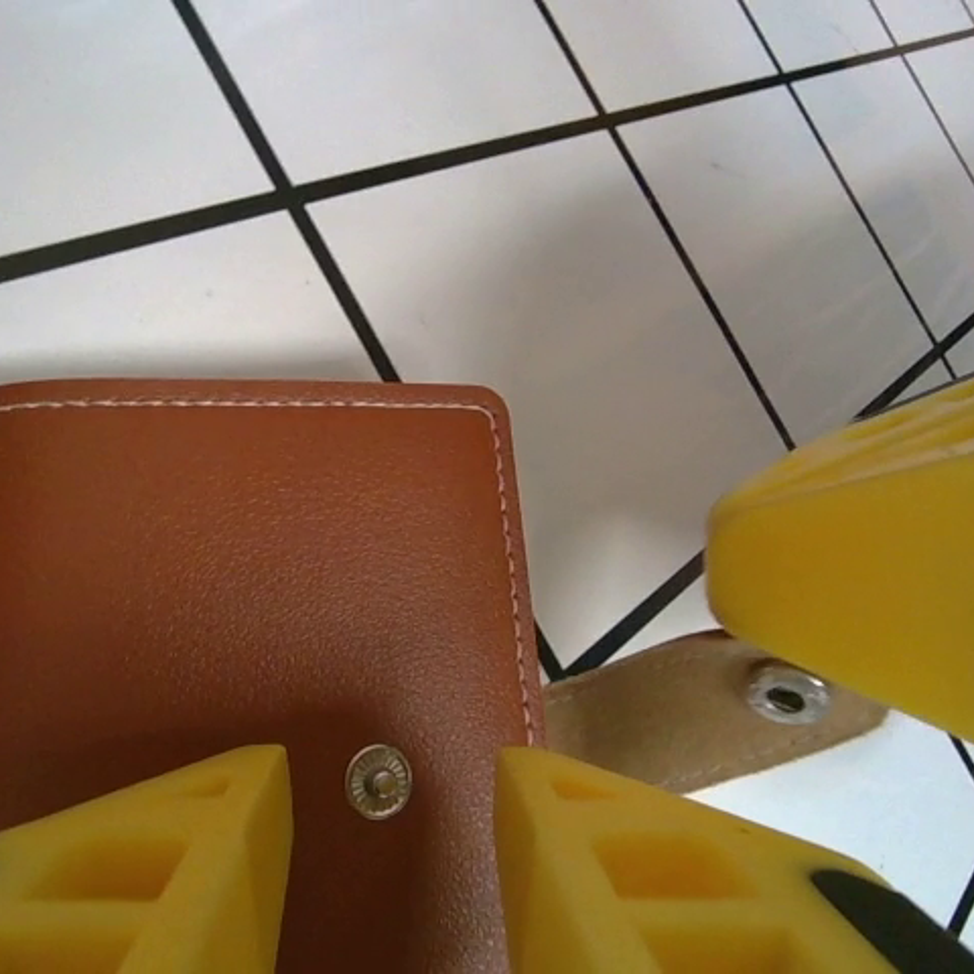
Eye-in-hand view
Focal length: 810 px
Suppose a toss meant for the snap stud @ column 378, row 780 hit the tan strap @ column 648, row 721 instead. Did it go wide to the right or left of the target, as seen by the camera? Right
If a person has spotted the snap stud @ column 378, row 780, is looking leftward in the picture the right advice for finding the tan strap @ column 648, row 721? No
